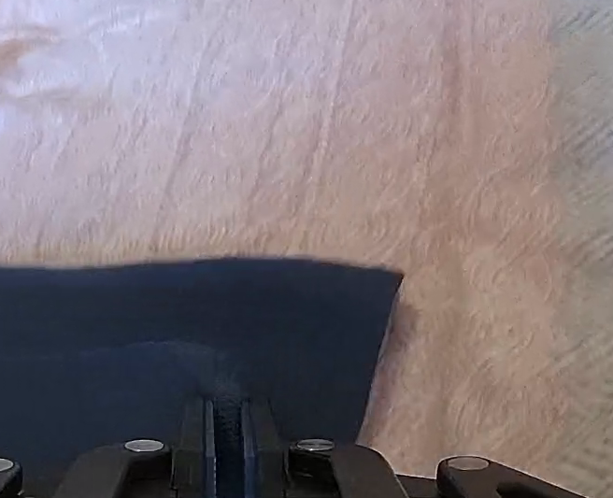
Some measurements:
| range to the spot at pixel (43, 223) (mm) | 319 |
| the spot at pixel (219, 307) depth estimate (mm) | 244 |
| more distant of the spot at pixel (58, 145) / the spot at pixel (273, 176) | spot at pixel (58, 145) |
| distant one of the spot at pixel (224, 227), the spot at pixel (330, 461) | spot at pixel (224, 227) |
